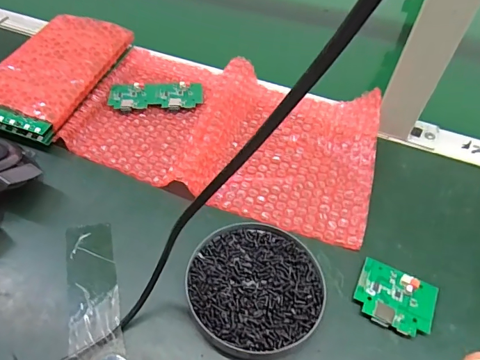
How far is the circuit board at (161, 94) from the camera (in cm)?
50.8
